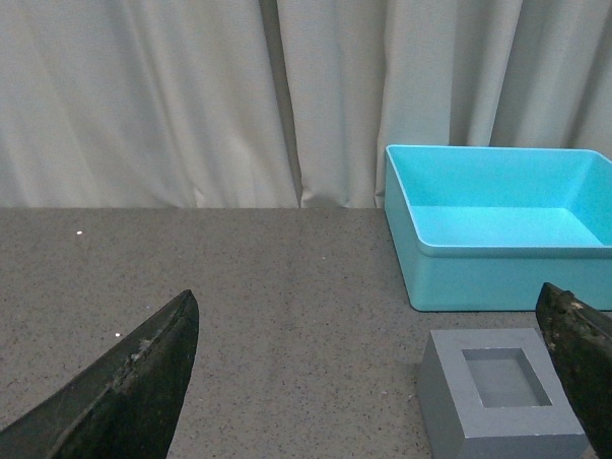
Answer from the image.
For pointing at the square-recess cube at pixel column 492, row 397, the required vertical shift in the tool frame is down.
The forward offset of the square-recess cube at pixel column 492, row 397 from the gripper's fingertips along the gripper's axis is 12.0 cm.
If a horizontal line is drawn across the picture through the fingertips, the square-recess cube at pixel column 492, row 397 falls below it.
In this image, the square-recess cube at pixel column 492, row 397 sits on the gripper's right.
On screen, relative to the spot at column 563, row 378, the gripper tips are higher.
